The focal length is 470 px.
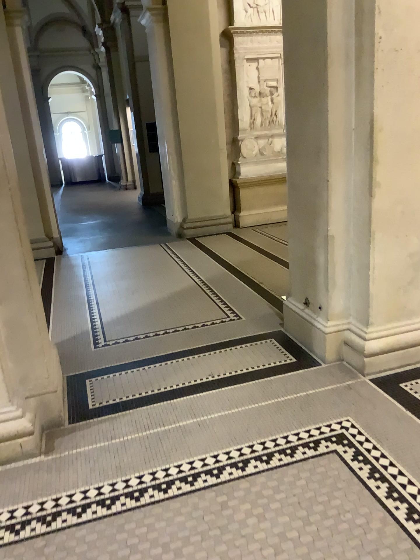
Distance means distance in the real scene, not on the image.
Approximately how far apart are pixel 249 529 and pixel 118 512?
0.56 meters

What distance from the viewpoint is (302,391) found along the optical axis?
8.98ft

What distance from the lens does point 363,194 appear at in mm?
2758

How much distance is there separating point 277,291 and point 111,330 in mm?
1642

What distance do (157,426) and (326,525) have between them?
1.03m

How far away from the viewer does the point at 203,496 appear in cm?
201

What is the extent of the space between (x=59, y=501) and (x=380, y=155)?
7.83ft

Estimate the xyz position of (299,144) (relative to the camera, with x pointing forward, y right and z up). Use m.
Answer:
(2.94, 0.57, 0.82)

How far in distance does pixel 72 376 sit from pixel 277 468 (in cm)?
163

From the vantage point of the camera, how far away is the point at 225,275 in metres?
4.94

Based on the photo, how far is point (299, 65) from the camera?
280cm

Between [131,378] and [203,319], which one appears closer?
[131,378]

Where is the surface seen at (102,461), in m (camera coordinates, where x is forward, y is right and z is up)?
(2.28, -0.52, -0.92)

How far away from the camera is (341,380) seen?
2805 millimetres

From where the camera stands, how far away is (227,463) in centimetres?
219

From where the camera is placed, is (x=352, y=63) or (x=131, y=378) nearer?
(x=352, y=63)

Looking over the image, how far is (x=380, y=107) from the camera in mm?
2547

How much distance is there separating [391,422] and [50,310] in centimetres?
318

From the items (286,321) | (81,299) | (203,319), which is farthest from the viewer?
(81,299)

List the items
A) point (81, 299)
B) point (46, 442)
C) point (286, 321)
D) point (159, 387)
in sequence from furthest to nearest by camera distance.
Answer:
point (81, 299)
point (286, 321)
point (159, 387)
point (46, 442)

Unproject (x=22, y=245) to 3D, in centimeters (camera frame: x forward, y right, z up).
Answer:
(238, -96, 15)

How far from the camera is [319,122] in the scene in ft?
8.77

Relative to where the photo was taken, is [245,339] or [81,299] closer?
[245,339]
